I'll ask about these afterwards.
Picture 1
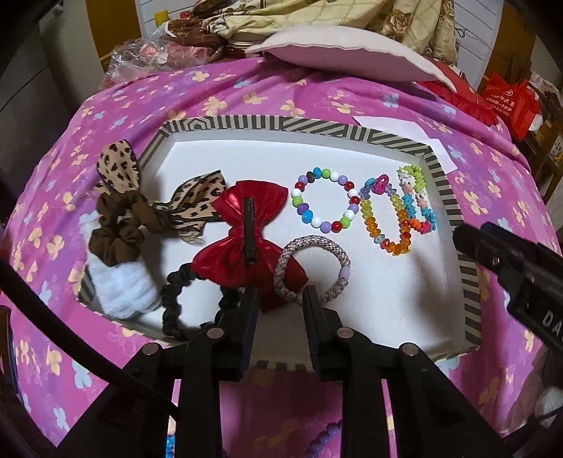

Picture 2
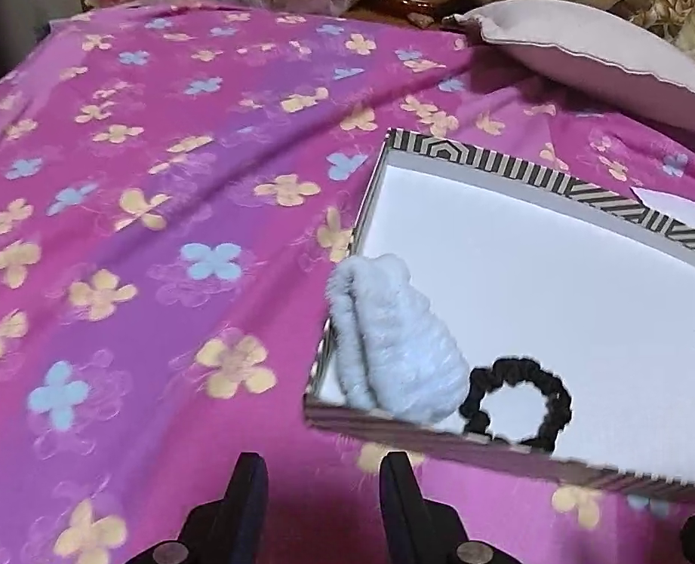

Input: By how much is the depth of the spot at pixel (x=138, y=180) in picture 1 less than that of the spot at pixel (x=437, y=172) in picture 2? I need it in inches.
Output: 7.7
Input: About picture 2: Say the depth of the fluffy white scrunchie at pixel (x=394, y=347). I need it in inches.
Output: 8.0
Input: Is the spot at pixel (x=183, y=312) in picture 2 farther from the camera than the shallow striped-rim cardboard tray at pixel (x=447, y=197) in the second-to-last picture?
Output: Yes
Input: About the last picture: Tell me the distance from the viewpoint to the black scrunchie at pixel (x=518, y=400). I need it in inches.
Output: 9.4
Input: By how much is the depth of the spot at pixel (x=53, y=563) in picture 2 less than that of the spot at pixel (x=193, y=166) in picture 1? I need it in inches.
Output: 2.6
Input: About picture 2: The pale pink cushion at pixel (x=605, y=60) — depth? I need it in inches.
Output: 16.0
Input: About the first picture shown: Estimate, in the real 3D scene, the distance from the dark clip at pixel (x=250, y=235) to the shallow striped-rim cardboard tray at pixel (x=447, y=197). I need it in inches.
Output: 7.9
